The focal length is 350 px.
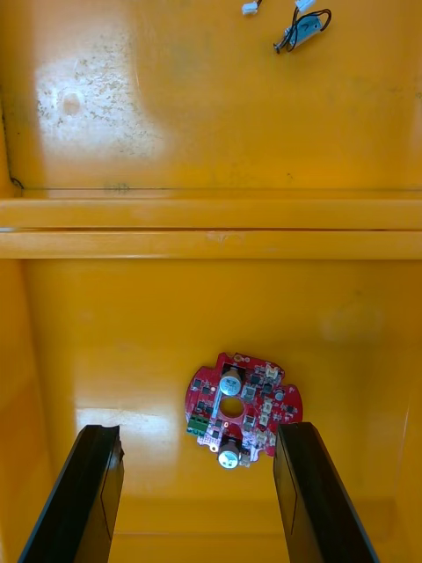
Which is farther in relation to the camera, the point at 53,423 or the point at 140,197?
the point at 53,423

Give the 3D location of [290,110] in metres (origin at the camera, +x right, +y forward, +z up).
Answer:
(0.058, 0.225, 0.106)

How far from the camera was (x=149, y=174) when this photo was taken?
23.7 centimetres

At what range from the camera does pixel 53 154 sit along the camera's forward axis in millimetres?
235

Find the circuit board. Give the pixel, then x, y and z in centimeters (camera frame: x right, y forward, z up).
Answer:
(242, 409), at (3.1, 27.2, -10.8)

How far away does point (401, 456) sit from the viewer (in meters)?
0.288

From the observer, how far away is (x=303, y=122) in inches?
8.92

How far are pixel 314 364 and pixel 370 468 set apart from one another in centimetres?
11.2

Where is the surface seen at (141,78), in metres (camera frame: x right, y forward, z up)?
(-0.040, 0.222, 0.126)

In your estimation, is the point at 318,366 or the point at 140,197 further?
the point at 318,366

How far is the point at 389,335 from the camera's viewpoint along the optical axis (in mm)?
262

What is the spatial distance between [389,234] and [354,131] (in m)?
0.089

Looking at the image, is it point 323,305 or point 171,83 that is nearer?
point 171,83

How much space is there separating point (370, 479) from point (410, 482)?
0.030 metres

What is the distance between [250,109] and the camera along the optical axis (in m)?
0.226

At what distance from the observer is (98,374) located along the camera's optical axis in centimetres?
27.5

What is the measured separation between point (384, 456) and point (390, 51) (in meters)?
0.306

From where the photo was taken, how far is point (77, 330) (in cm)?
26.6
